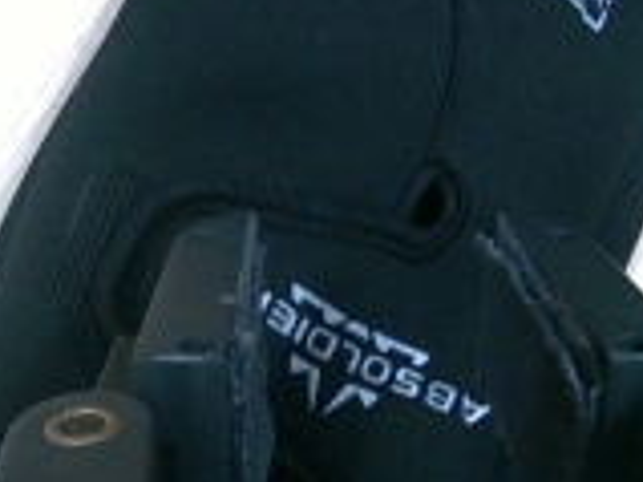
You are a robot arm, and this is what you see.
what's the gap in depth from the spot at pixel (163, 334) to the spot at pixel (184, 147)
6.2 centimetres behind.
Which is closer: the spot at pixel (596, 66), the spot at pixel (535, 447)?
The spot at pixel (535, 447) is in front.
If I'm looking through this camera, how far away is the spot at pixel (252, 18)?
Approximately 15.4 centimetres.
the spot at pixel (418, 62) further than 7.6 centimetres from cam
yes
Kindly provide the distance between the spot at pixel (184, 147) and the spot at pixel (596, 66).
Around 7.9 centimetres.
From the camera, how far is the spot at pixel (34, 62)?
Looks like 16.5 centimetres.
